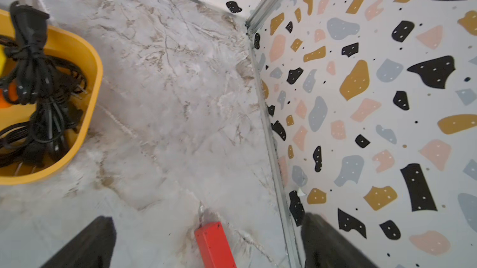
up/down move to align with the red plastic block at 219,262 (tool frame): 186mm down
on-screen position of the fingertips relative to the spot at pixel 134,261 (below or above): above
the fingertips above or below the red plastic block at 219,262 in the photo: above
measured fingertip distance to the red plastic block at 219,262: 206mm
